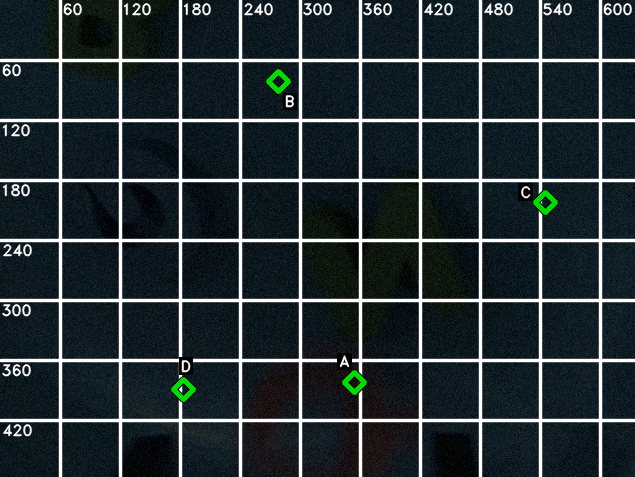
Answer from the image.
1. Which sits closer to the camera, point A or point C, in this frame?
point C
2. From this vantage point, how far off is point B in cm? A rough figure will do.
17 centimeters
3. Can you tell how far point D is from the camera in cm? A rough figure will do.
20 centimeters
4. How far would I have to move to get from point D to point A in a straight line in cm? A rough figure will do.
4 centimeters
